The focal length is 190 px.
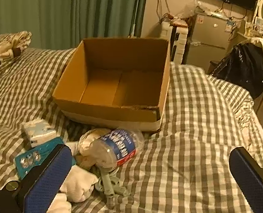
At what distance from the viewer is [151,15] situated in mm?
1969

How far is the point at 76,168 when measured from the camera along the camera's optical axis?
0.908 ft

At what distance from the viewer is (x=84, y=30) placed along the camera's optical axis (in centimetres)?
218.7

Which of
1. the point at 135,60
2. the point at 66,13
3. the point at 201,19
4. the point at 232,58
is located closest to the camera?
the point at 135,60

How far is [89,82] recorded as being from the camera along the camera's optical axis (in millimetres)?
498

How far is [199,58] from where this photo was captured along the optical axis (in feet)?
5.831

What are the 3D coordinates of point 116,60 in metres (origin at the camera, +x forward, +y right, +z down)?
(0.473, -0.040, -0.118)

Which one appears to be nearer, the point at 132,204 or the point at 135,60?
the point at 132,204

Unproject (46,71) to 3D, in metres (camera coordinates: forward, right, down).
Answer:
(0.473, -0.234, -0.092)

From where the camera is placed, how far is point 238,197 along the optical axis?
219mm

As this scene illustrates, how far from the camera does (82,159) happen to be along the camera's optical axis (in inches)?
13.26

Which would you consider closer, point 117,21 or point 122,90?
point 122,90

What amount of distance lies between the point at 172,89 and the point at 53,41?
1.801 m

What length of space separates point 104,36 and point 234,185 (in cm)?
228.2

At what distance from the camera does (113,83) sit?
19.08 inches

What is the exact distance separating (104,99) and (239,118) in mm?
414

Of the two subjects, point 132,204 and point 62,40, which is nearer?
point 132,204

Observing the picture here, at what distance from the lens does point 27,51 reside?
0.713 metres

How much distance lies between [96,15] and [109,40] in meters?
1.933

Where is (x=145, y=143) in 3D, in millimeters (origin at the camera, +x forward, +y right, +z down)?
(368, 28, 72)

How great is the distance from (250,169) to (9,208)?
10.6 centimetres

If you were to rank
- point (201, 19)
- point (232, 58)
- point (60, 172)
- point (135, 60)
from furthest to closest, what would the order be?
point (201, 19)
point (232, 58)
point (135, 60)
point (60, 172)

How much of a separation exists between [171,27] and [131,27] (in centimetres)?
67.8
